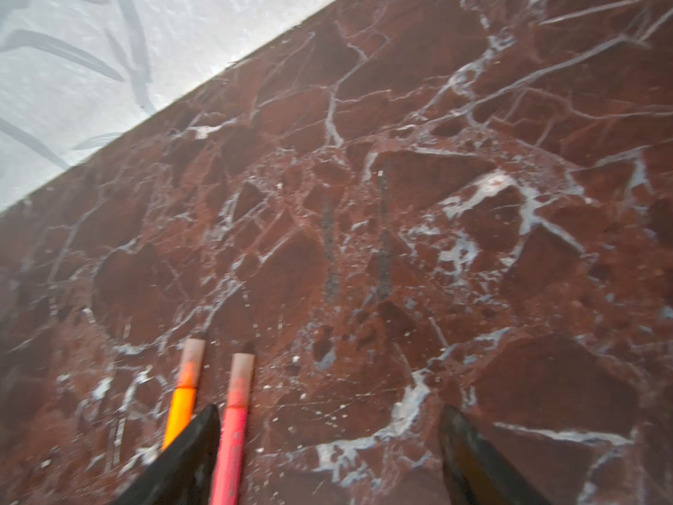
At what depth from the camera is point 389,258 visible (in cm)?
22.3

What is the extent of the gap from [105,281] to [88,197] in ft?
0.56

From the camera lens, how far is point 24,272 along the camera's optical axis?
0.40 meters

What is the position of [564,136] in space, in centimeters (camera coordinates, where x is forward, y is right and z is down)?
(21.4, 16.3, -7.8)

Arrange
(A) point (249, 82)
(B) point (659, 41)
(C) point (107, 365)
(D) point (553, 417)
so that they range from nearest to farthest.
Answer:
(D) point (553, 417), (B) point (659, 41), (C) point (107, 365), (A) point (249, 82)

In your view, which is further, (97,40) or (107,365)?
(97,40)

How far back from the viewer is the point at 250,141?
333 millimetres

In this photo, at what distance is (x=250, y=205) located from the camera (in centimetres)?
29.4

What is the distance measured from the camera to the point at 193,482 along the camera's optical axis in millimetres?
75

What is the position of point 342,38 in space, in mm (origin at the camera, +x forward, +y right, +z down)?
(345, 7, -238)

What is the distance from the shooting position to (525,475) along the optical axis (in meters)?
0.15

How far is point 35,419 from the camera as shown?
286 millimetres

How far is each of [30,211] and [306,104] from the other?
512 millimetres

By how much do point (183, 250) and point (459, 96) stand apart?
302mm

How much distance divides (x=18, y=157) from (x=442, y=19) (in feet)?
2.25

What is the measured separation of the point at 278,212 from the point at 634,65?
291mm

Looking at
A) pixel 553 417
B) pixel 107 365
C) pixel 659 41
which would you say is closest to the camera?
pixel 553 417

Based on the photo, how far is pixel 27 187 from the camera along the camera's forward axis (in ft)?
1.66

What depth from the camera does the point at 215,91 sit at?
15.82 inches

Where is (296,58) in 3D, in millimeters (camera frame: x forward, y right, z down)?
(364, -52, -230)

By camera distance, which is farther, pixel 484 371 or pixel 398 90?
pixel 398 90

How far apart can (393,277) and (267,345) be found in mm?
112

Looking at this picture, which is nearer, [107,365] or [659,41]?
[659,41]
